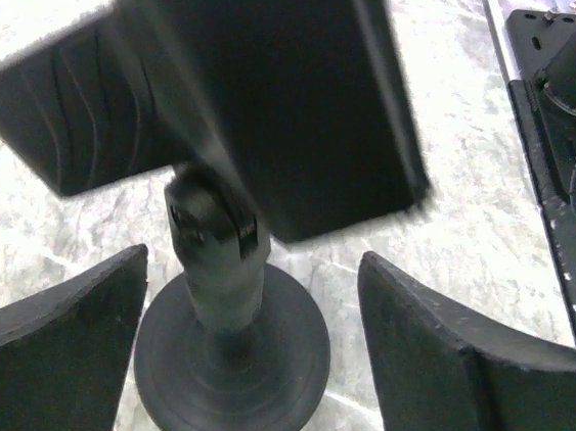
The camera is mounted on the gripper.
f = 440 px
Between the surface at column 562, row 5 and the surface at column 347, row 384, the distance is 413 millimeters.
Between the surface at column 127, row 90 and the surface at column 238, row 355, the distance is 201 millimeters.
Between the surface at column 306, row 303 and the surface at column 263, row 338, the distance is 33 millimeters.
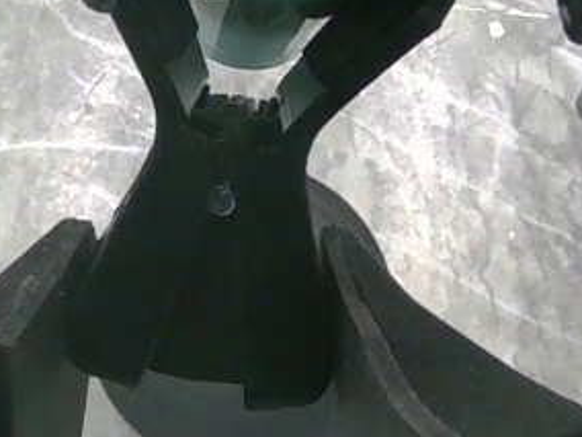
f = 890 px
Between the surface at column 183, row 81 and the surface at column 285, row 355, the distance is 43 millimeters.
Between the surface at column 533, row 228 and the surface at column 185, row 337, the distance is 234 millimeters.
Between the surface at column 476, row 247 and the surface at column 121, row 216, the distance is 235 millimeters.
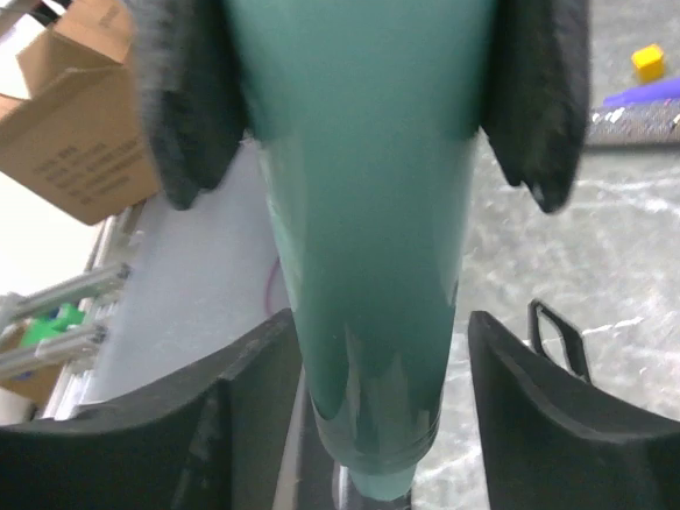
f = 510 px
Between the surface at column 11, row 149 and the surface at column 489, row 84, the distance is 1063 millimeters.
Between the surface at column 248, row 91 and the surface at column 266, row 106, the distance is 3 millimeters.
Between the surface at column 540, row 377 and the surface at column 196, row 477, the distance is 59 millimeters.
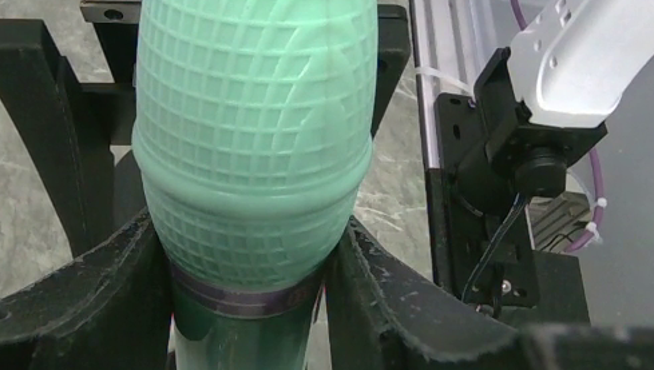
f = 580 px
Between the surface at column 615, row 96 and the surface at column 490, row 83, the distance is 81 millimeters.
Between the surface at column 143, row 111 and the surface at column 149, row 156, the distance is 8 millimeters.
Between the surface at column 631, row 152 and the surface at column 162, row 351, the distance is 579 millimeters.
